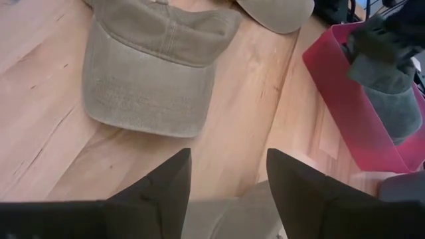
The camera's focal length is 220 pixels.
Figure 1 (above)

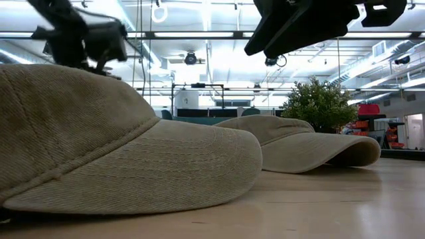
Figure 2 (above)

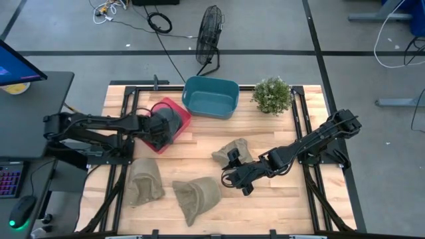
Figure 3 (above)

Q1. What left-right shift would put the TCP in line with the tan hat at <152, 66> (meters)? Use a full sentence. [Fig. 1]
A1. Compared with the fingertips, the tan hat at <152, 66> sits off to the side by 0.066 meters left.

